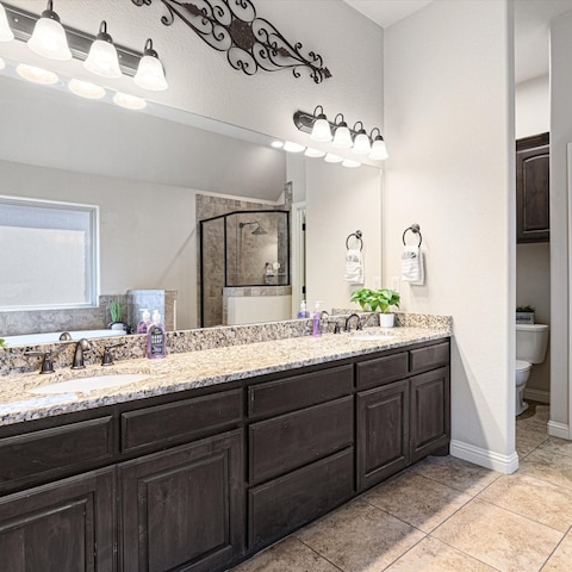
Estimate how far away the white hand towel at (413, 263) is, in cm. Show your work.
Opposite edges: (413, 245), (413, 285)
True size ~ 27.0 cm
Size in pixels = 285 - 245 = 40 px
Focal length ~ 420 px
Depth = focal length * true size / size in pixels = 420 * 27.0 / 40 = 283.5 cm
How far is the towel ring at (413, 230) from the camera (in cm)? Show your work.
Opposite edges: (418, 224), (418, 247)
True size ~ 16.0 cm
Size in pixels = 247 - 224 = 23 px
Depth = focal length * true size / size in pixels = 420 * 16.0 / 23 = 292.2 cm
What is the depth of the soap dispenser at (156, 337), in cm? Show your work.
Opposite edges: (156, 310), (156, 358)
True size ~ 21.5 cm
Size in pixels = 358 - 310 = 48 px
Depth = focal length * true size / size in pixels = 420 * 21.5 / 48 = 188.1 cm
